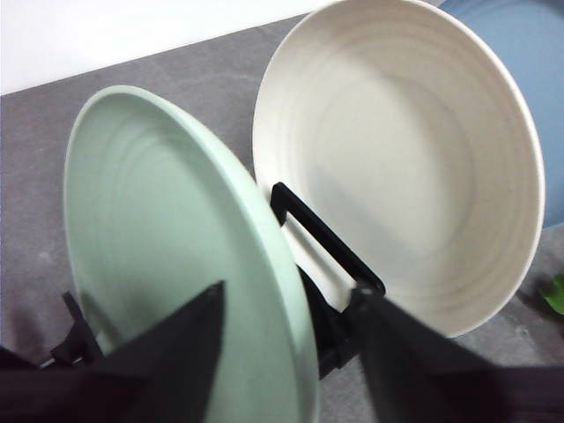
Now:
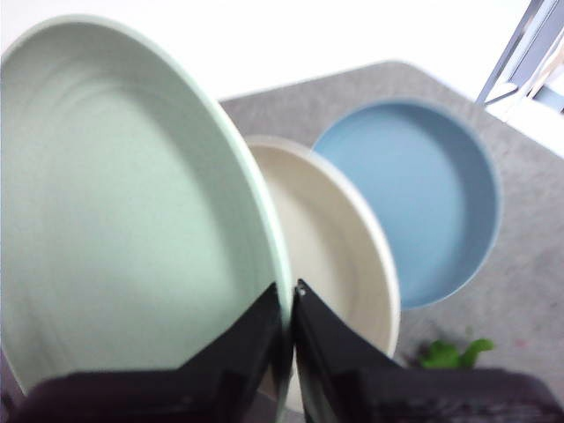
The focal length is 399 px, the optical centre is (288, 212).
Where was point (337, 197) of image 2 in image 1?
[458, 63]
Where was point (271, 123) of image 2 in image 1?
hidden
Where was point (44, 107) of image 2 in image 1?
out of view
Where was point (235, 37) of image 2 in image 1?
out of view
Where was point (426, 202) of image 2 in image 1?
[551, 104]
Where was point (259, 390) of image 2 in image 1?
on the gripper
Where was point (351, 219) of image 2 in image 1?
[477, 93]
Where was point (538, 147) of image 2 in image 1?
out of view
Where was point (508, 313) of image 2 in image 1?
out of view
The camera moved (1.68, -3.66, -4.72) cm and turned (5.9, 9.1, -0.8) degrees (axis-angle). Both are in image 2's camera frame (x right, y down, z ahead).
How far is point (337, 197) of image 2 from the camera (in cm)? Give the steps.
Match in image 1: (458, 63)
Lens distortion: small
Corrected for the turn = (458, 63) rotated by (-5.9, -9.1, 0.8) degrees = (385, 116)
Parallax in y = 116 - 197 = -81 px
Pixels from centre = 116 - 212 = -96 px
Depth = (focal length · move down - pixels from centre · move ahead) / parallax = (399 · (-3.66) - (-96) · (-4.72)) / (-81) = (-1460.34 - 453.12) / (-81) = -1913.46 / (-81) = 23.6 cm
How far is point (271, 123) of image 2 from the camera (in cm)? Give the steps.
Match in image 1: hidden, so can't triangulate
Estimated depth ≈ 64.0 cm
